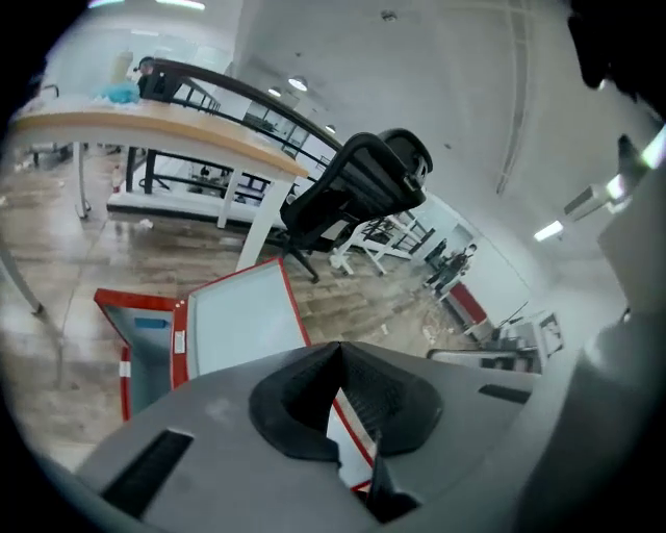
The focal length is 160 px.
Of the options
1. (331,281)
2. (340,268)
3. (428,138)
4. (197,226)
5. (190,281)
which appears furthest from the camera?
(428,138)

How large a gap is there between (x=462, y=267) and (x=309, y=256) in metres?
3.346

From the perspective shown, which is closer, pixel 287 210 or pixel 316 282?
pixel 287 210

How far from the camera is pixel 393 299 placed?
209.6 centimetres

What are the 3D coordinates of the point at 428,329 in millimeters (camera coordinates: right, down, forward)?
(1371, 945, 2088)

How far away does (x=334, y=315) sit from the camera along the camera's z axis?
119.7 centimetres

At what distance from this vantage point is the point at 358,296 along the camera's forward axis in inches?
63.36

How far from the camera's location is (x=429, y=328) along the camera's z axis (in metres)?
2.142

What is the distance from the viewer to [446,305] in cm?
380.3

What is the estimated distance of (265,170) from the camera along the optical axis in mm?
385

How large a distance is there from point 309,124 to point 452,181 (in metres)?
4.486

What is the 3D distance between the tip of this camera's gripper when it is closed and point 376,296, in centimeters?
182.1

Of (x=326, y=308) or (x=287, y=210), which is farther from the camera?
(x=326, y=308)

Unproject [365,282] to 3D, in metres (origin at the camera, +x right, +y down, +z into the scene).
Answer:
(0.358, 0.198, 1.923)

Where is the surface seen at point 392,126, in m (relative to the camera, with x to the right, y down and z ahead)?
(1.616, -4.054, 3.524)

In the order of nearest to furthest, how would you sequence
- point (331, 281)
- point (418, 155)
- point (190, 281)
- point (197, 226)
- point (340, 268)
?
point (418, 155)
point (190, 281)
point (197, 226)
point (331, 281)
point (340, 268)

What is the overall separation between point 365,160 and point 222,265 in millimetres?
1002

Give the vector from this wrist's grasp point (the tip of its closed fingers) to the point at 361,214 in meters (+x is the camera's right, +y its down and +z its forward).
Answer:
(0.128, -0.338, 0.727)

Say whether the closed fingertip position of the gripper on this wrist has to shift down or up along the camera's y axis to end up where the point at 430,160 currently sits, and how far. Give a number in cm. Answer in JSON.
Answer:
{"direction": "up", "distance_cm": 49.7}

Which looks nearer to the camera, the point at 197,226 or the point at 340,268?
the point at 197,226

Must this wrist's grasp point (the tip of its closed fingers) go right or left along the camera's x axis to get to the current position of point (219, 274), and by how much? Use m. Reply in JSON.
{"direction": "left", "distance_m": 0.727}

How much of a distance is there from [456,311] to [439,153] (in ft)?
14.409

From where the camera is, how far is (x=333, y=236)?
0.905 m

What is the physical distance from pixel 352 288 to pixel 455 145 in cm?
451.4

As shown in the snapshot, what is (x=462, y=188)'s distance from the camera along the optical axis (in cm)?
347.0

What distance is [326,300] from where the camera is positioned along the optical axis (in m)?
1.269

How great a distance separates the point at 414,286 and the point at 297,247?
2.812m
